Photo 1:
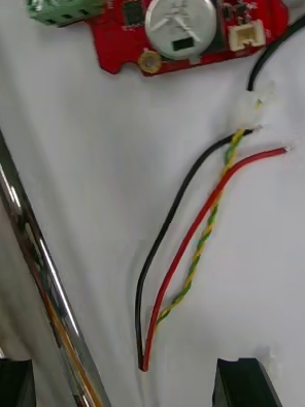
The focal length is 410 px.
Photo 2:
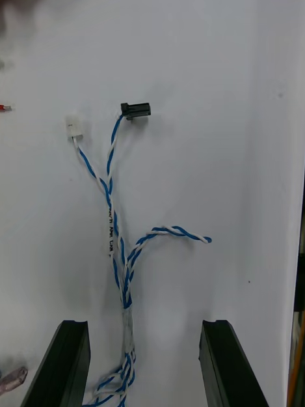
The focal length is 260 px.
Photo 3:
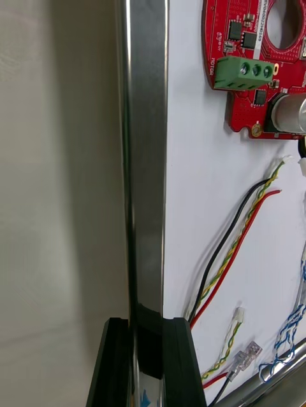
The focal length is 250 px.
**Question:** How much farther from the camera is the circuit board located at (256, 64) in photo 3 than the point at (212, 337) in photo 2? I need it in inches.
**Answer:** 1.2in.

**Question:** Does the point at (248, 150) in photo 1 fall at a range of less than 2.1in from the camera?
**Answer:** Nope.

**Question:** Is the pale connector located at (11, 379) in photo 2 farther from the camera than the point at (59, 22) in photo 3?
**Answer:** Yep.

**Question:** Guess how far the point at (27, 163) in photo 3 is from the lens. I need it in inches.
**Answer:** Approx. 4.3in.

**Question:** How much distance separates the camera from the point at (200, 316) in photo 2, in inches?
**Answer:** Approx. 4.6in.

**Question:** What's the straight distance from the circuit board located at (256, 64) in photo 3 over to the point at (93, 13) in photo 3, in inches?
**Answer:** Approx. 3.1in.

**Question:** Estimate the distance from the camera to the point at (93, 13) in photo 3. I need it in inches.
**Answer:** Approx. 3.9in.

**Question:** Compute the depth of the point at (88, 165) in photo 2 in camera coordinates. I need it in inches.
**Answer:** Approx. 4.3in.

